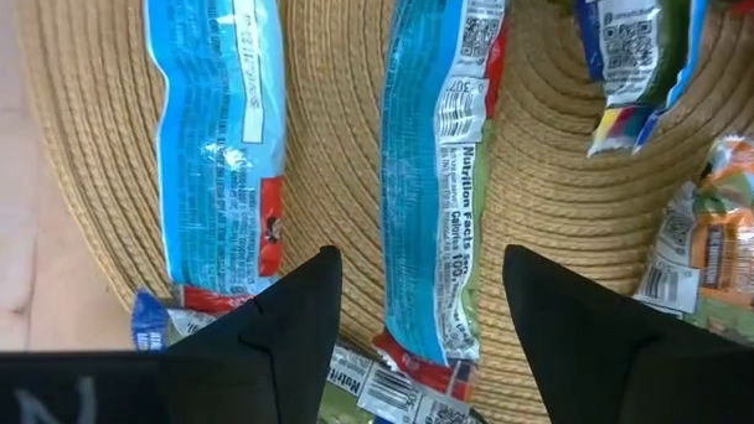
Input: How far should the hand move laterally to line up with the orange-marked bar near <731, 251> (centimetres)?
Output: right by 7.9 cm
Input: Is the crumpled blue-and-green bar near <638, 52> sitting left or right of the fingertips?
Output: right
